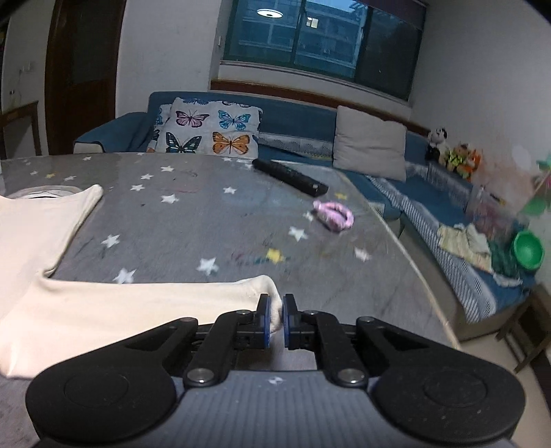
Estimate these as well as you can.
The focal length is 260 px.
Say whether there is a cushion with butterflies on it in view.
Yes, there is.
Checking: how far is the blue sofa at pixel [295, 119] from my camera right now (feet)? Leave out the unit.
5.4
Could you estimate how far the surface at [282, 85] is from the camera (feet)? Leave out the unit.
6.7
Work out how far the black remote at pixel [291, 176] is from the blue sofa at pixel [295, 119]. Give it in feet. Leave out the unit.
4.6
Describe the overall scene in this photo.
A dark gray table covered in a star pattern fills much of the view, with a white cloth, a black remote and a small pink item on it. Behind the table is a blue sofa with light cushions, one of them printed with butterflies, beneath a window. Black gripper fingers reach in from the bottom edge and meet at the edge of the white cloth.
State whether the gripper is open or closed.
Closed, on the white cloth.
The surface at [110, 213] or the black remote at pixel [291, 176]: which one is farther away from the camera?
black remote at pixel [291, 176]
